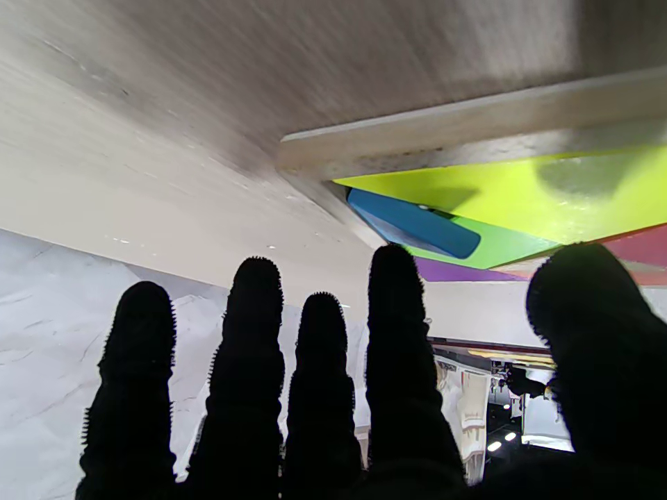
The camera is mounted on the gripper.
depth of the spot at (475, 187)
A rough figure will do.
roughly 10 centimeters
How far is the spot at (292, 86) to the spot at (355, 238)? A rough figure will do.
roughly 13 centimeters
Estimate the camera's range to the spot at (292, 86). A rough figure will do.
roughly 9 centimeters
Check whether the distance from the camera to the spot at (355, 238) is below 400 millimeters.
yes
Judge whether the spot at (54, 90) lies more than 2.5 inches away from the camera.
yes
